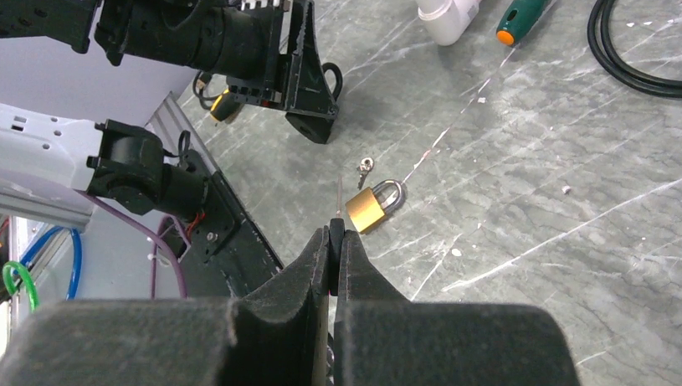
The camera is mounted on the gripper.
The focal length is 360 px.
In camera coordinates, the small silvery key located at (x=365, y=168) has a depth of 37.4 centimeters.
Seen from the camera, the brass padlock located at (x=368, y=208) lies at a depth of 34.6 centimeters.
The surface at (x=196, y=259) sits 48.2 centimeters from the camera.
The depth of the surface at (x=348, y=90) is 43.2 centimeters.
The distance between the lens and the surface at (x=140, y=131) is 42.3 centimeters.
A string stretched from the small silvery key located at (x=365, y=168) to the brass padlock located at (x=368, y=208) would measure 4.8 centimeters.
Between the surface at (x=618, y=242) and the surface at (x=291, y=218), the nearer to the camera turns out to be the surface at (x=618, y=242).
Out of the surface at (x=402, y=241) and the surface at (x=229, y=289), the one further from the camera is the surface at (x=229, y=289).
